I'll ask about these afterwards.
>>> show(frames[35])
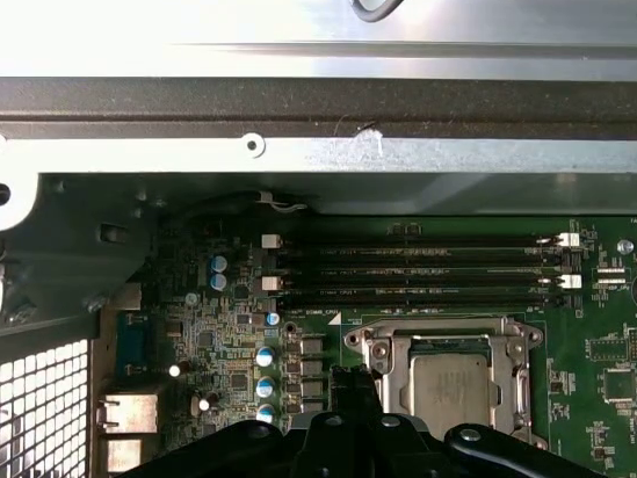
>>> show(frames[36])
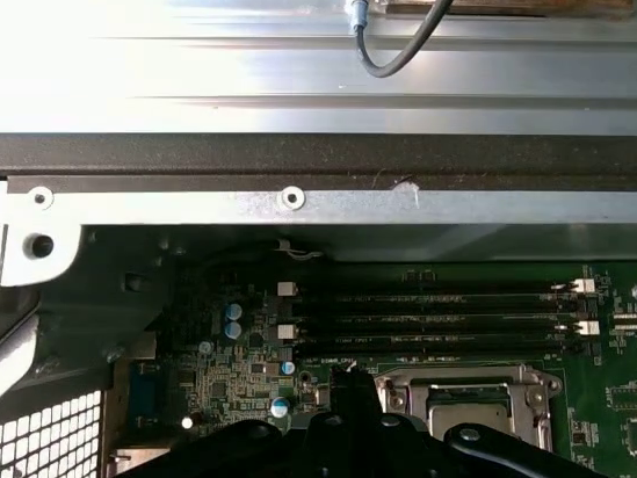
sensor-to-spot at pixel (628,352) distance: 23.8 cm.
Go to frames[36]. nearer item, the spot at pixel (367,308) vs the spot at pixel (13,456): The spot at pixel (13,456).
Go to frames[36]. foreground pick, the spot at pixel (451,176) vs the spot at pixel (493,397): The spot at pixel (451,176).
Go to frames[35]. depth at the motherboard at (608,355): 24.0 cm.
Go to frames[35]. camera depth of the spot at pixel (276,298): 23.1 cm.
